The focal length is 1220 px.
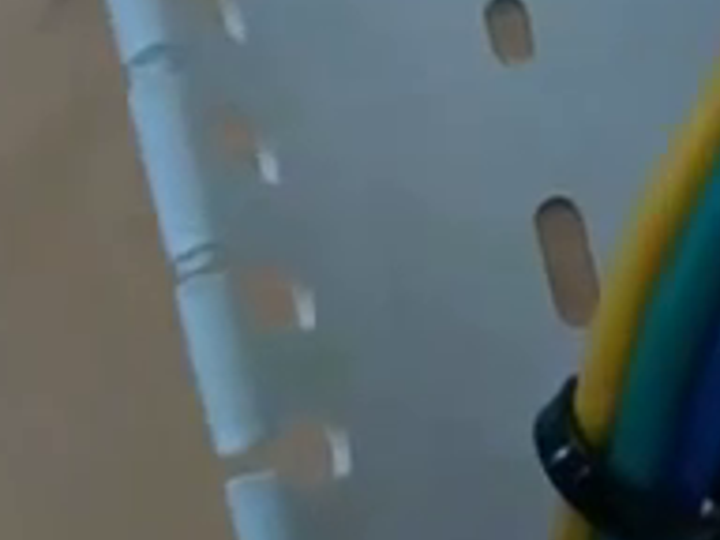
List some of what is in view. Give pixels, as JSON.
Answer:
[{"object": "black zip tie", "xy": [628, 500]}, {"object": "cables", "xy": [699, 298]}]

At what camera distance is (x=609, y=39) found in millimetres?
115

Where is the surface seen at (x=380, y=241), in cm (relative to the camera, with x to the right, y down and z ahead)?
(0.2, -0.3, 11.9)

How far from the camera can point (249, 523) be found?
0.377 feet

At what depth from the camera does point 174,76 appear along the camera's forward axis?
11.8cm

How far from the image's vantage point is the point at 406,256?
11.9 centimetres

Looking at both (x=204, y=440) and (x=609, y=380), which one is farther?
(x=204, y=440)

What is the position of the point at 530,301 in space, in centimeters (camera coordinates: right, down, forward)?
(1.6, 0.3, 11.6)

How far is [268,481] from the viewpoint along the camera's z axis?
0.115 meters

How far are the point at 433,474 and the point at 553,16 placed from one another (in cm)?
4.5

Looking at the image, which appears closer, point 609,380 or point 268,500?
point 609,380

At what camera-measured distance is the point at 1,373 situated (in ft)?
0.414

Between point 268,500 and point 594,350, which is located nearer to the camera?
point 594,350

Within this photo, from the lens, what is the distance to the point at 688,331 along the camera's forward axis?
0.082m

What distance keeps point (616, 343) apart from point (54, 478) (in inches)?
2.46

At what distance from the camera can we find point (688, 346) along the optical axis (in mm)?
82

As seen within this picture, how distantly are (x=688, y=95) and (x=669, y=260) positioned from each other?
36 mm

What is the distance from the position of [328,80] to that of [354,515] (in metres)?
0.042
